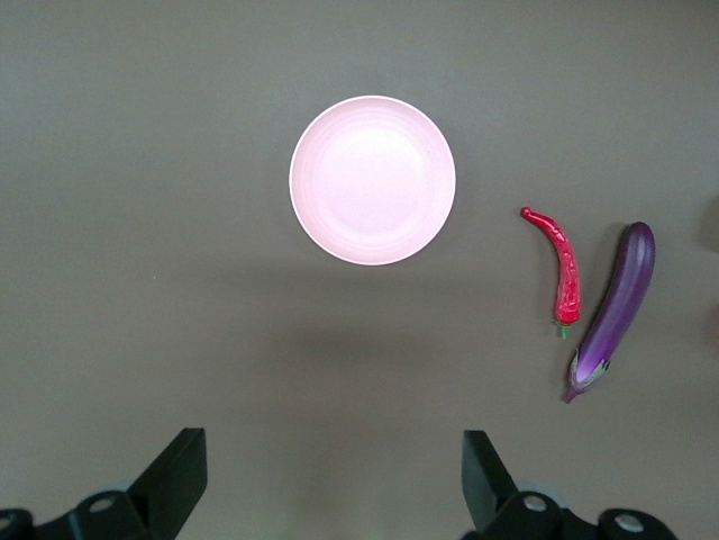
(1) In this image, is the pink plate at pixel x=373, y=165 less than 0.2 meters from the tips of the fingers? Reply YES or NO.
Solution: NO.
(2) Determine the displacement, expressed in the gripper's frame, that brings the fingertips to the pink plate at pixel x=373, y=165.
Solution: Right by 0.022 meters; up by 0.162 meters; forward by 0.382 meters.
